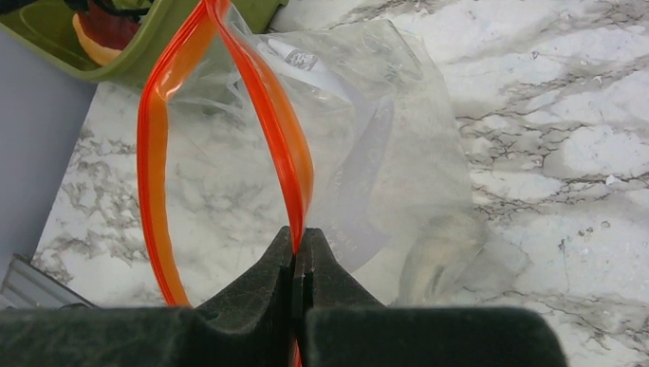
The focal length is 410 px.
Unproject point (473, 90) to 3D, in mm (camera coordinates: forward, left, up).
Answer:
(402, -146, 91)

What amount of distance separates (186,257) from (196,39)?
40.6 centimetres

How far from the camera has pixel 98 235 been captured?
1.951ft

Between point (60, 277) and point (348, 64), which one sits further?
point (60, 277)

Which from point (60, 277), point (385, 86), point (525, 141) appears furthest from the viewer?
point (60, 277)

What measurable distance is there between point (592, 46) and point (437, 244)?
0.731 ft

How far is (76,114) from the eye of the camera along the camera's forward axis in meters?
0.694

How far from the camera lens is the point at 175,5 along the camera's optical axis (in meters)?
0.394

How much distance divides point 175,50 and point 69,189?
612 mm

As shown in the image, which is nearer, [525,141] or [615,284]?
[615,284]

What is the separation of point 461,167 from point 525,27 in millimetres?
149

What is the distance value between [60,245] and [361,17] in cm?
55.7

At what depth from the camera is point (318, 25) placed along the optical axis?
0.505 metres

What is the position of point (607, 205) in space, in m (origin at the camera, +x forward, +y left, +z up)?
(0.333, -0.230, -0.018)

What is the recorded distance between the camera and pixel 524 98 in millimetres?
380

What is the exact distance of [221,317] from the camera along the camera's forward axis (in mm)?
72

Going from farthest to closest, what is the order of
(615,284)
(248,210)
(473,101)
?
(248,210), (473,101), (615,284)

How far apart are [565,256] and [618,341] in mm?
70

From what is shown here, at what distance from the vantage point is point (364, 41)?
45.6cm

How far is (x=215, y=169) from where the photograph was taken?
0.523m

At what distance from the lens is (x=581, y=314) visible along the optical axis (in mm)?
324

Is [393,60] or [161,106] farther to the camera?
[393,60]

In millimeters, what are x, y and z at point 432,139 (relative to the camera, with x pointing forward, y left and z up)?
(400, -104, 42)
